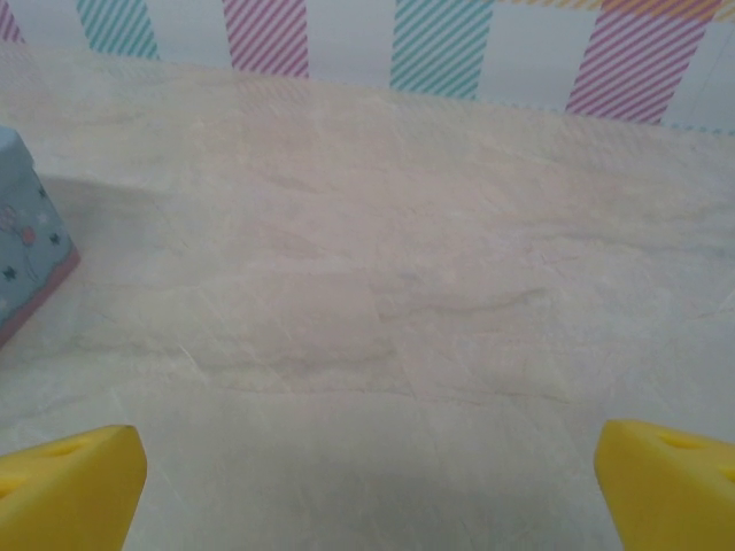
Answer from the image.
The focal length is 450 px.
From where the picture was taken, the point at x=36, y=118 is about 37.3cm away.
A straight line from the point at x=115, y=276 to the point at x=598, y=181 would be 33.1cm long.
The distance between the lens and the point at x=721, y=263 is 27.2cm.
